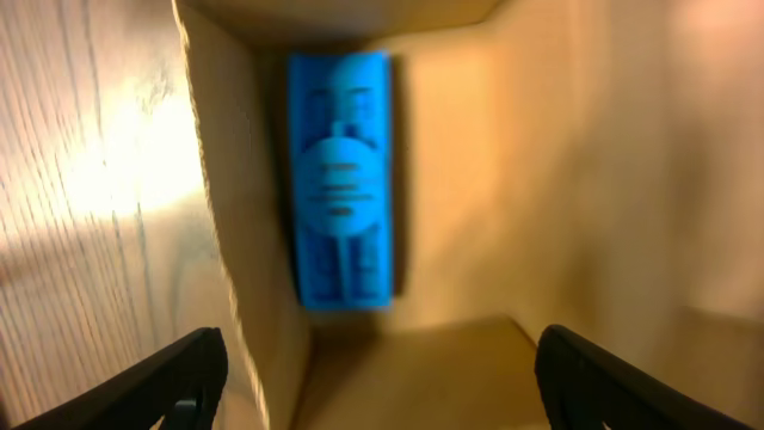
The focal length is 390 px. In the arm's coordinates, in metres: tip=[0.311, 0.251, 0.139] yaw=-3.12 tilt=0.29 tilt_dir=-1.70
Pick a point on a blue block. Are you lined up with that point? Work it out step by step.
Blue block: pixel (343, 179)
Where the gripper would land: (370, 245)
Error right in the image ~ -0.014 m
Error up in the image ~ 0.036 m
Image right, in the arm's axes = (cos(yaw), sin(yaw)) = (cos(-3.12), sin(-3.12)) = (-1.000, -0.022)
Image up, in the arm's axes = (-sin(yaw), cos(yaw)) = (0.022, -1.000)
Move = error right * image right + error up * image up = -0.014 * (-1.000, -0.022) + 0.036 * (0.022, -1.000) = (0.015, -0.036) m
New position = tip + move = (0.311, 0.251) + (0.015, -0.036) = (0.326, 0.215) m
Length of the move = sqrt(0.015**2 + (-0.036)**2) = 0.039 m
Lined up (within 0.02 m)? 0.039 >= 0.02, so no
